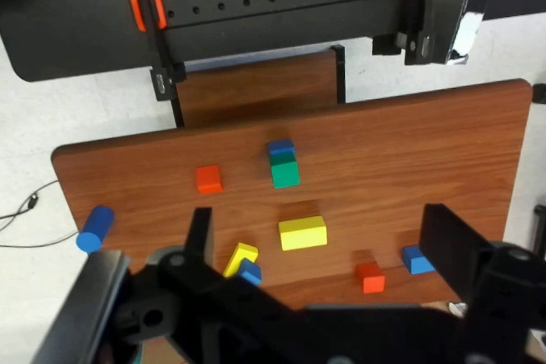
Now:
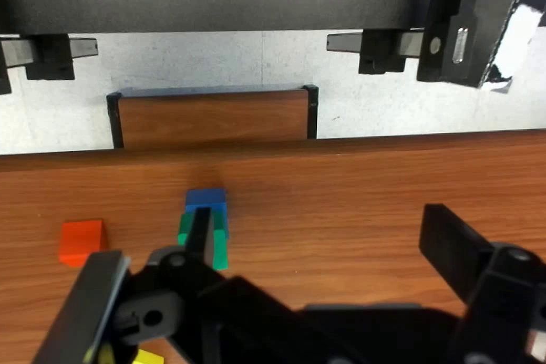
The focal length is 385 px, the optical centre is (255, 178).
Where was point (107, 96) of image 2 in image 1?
hidden
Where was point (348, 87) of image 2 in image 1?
hidden
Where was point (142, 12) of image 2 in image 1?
[239, 39]
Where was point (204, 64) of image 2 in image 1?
hidden
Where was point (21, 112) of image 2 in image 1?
[96, 94]
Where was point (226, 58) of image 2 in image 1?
hidden
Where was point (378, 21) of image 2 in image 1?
[380, 27]
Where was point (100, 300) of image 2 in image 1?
on the gripper
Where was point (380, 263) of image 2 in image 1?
[393, 179]
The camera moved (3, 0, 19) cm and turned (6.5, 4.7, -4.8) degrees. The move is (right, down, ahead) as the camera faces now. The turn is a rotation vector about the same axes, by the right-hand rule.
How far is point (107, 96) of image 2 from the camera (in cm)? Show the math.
Same point in image 1: hidden, so can't triangulate
Estimated depth ≈ 102.6 cm
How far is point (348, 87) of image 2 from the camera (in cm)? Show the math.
Same point in image 1: hidden, so can't triangulate
Estimated depth ≈ 108.5 cm
